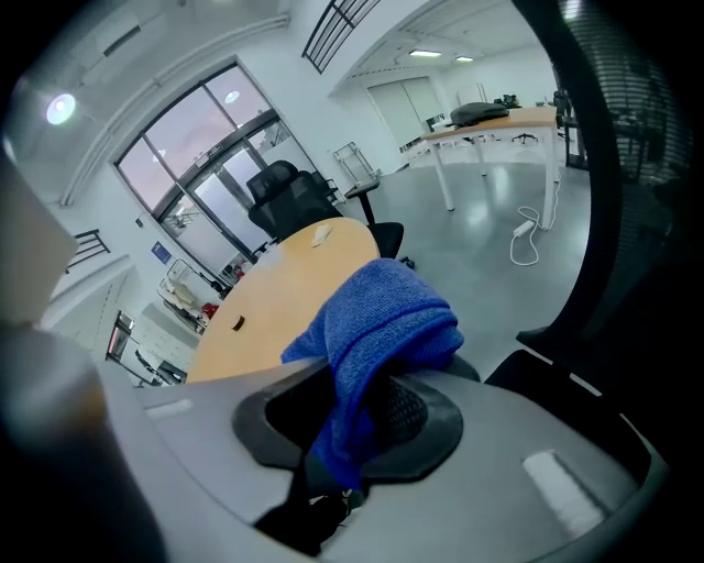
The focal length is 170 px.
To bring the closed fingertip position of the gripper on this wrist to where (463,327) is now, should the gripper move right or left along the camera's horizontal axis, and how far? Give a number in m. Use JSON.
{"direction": "right", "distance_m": 0.647}

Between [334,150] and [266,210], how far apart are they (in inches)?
134.19

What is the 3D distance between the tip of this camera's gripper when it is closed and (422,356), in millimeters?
53

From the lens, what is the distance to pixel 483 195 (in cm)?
143.4

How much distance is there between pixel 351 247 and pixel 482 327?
0.883m

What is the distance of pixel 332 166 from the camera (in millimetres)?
3413

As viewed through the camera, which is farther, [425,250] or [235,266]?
[235,266]

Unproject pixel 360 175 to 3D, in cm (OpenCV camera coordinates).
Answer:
(20.3, -239.2, 368.8)

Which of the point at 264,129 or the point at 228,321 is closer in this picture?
the point at 228,321

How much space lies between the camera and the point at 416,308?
87 mm

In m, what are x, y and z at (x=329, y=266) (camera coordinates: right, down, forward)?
(-0.060, -0.019, 0.443)

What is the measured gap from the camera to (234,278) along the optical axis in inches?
135.45

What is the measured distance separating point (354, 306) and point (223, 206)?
418.2 cm

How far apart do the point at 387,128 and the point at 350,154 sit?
1.512 metres

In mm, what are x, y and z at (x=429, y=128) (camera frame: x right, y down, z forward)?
(2609, -4901, 4202)

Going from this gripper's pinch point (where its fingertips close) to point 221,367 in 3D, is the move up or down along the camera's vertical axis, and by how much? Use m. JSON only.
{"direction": "down", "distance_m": 0.235}

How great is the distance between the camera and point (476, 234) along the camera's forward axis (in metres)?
1.167

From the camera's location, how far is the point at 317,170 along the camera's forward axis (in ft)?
11.127

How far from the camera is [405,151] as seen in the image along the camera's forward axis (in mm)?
4126

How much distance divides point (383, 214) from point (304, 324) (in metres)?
2.140

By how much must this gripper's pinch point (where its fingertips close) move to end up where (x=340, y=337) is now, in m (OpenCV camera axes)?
(0.000, -0.017, -0.015)

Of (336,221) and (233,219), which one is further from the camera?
(233,219)

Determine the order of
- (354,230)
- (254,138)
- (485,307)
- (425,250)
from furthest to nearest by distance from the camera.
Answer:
(254,138) > (425,250) > (485,307) > (354,230)

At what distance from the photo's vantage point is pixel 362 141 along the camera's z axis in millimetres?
3444

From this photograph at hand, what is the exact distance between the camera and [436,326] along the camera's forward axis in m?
0.080

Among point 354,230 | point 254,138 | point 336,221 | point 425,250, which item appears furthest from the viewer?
point 254,138

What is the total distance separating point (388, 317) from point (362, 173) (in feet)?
14.397
